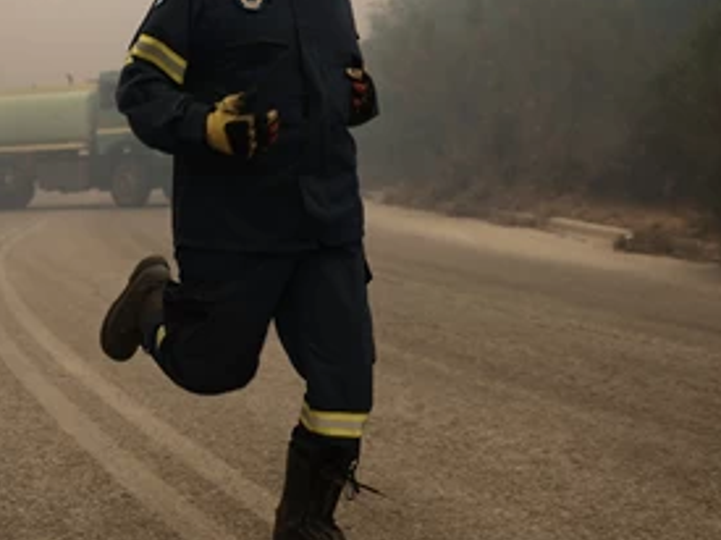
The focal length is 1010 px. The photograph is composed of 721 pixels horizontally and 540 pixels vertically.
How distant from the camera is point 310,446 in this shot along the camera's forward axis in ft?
10.1

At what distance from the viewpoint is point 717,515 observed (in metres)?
3.67

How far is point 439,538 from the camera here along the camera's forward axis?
11.1 feet

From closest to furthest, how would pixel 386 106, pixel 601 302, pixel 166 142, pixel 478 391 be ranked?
pixel 166 142 < pixel 478 391 < pixel 601 302 < pixel 386 106

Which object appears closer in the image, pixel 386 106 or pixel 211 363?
pixel 211 363

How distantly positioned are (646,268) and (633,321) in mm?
3680

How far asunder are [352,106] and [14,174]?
24.3m

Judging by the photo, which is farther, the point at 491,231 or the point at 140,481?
the point at 491,231

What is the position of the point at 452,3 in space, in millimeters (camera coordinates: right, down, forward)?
(2847, -8299, 31321)

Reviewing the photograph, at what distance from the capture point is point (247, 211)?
2.95 metres

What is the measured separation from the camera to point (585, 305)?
8433 mm

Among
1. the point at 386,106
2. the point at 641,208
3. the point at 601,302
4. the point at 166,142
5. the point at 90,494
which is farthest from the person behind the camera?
the point at 386,106

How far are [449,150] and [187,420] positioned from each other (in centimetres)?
1921

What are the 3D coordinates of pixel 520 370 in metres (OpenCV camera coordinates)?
(0.88, 0.55, 5.94)

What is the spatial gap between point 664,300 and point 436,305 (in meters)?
1.97

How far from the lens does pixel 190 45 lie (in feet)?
9.64

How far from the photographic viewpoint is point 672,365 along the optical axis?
6.11 metres

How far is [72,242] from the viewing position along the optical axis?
14.4m

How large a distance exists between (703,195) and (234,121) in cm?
958

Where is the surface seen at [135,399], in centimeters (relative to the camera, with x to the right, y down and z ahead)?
(-116, 66, 519)

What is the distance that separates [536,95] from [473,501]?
1815cm

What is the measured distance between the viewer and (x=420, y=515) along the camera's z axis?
3.61 meters

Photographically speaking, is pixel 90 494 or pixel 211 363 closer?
pixel 211 363
